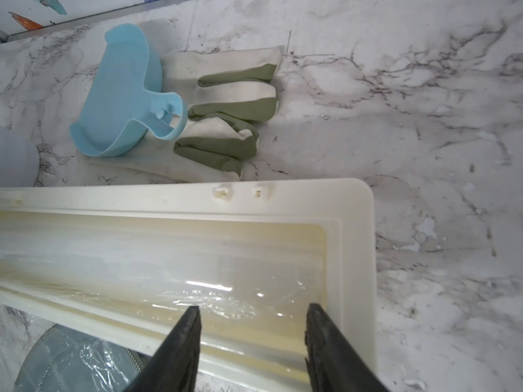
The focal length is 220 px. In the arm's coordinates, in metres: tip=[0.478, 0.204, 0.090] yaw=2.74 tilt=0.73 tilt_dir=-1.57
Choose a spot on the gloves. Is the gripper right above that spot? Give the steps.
Gloves: at (230, 111)
Going straight down, the gripper lands at: (284, 284)
Offset right in the picture ≈ -0.044 m
Offset up in the picture ≈ 0.141 m
Picture right, in the arm's axes = (cos(yaw), sin(yaw)) = (cos(2.74), sin(2.74)) = (-0.920, 0.391)
Picture up, in the arm's axes = (-sin(yaw), cos(yaw)) = (-0.391, -0.920)
Move = offset right × picture right + offset up × picture up = -0.044 × (-0.920, 0.391) + 0.141 × (-0.391, -0.920) = (-0.015, -0.147) m
Target = tip + move = (0.478, 0.204) + (-0.015, -0.147) = (0.463, 0.057) m
Length of the move = √((-0.015)² + (-0.147)²) = 0.148 m
Lined up (within 0.02 m)? 0.148 ≥ 0.02, so no
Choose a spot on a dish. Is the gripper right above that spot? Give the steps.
Dish: at (116, 102)
Going straight down, the gripper lands at: (284, 284)
Offset right in the picture ≈ -0.198 m
Offset up in the picture ≈ 0.184 m
Picture right, in the arm's axes = (cos(yaw), sin(yaw)) = (cos(2.74), sin(2.74)) = (-0.920, 0.391)
Picture up, in the arm's axes = (-sin(yaw), cos(yaw)) = (-0.391, -0.920)
Move = offset right × picture right + offset up × picture up = -0.198 × (-0.920, 0.391) + 0.184 × (-0.391, -0.920) = (0.110, -0.247) m
Target = tip + move = (0.478, 0.204) + (0.110, -0.247) = (0.588, -0.043) m
Length of the move = √(0.110² + (-0.247)²) = 0.270 m
Lined up (within 0.02 m)? 0.270 ≥ 0.02, so no
